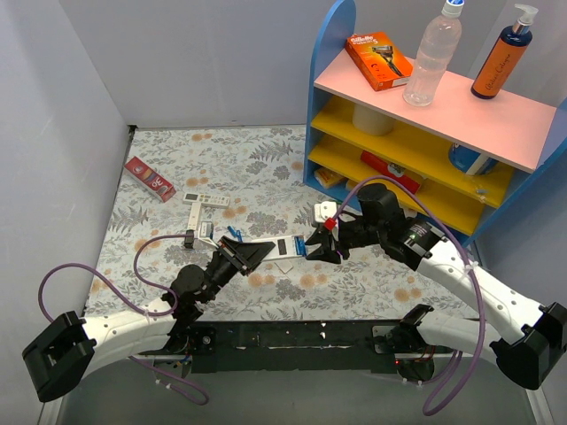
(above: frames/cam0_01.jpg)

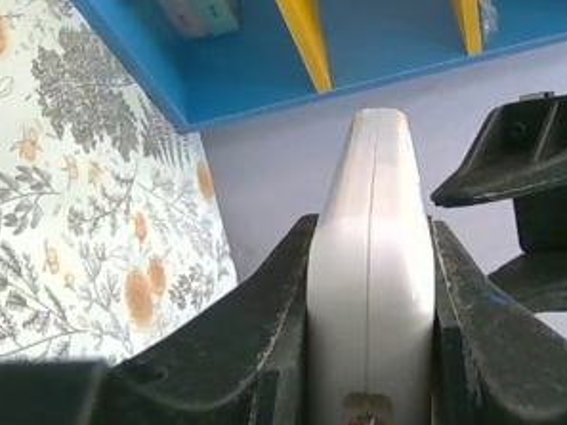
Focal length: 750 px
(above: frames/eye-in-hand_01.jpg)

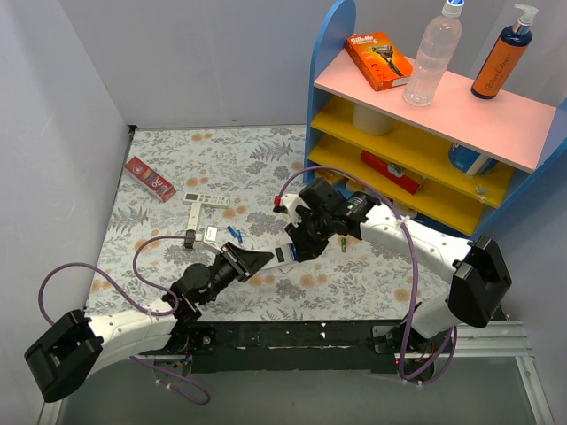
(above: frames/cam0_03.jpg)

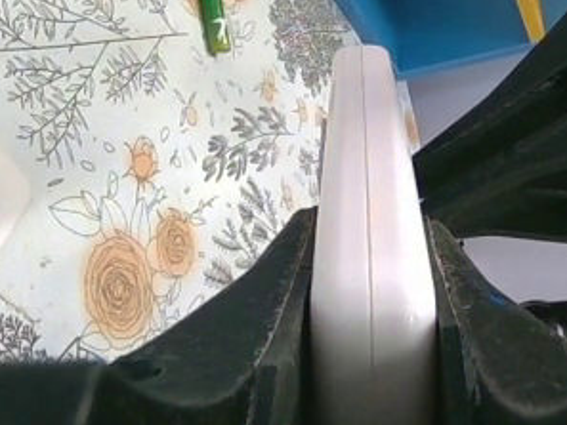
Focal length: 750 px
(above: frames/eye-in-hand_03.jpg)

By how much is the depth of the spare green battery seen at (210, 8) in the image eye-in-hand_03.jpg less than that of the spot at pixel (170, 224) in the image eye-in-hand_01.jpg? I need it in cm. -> 24.1
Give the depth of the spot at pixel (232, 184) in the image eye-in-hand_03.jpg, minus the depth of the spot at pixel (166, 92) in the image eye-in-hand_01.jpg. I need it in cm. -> -25.5
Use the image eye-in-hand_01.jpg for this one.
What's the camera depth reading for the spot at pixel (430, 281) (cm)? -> 9.6
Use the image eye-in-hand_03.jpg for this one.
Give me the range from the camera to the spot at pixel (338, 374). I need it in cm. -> 9.5
